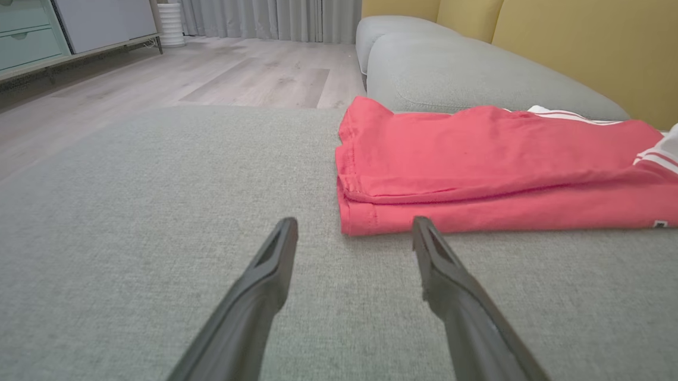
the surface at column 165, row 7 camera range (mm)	2592
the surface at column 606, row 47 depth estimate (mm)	746
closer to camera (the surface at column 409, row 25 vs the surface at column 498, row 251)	surface at column 498, row 251
